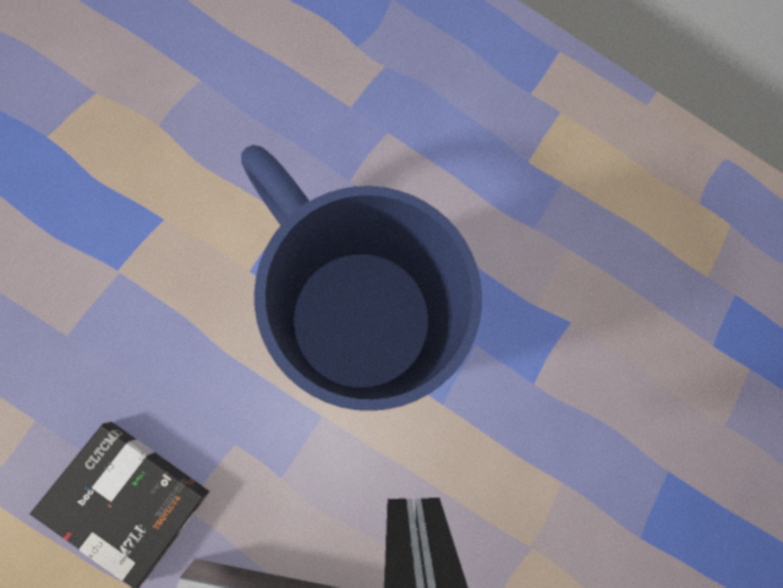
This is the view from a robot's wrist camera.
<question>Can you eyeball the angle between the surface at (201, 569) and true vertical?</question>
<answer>0 degrees</answer>
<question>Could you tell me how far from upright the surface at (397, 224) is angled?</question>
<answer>1 degree</answer>
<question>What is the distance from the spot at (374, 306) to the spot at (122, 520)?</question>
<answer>13 cm</answer>
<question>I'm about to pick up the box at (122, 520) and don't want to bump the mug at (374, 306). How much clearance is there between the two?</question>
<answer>6 cm</answer>
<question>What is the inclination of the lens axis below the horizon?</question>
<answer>78 degrees</answer>
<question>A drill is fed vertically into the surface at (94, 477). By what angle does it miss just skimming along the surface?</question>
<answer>90 degrees</answer>
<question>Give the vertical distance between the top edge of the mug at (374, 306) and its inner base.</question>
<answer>7 cm</answer>
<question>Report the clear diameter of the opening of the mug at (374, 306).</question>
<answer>7 cm</answer>
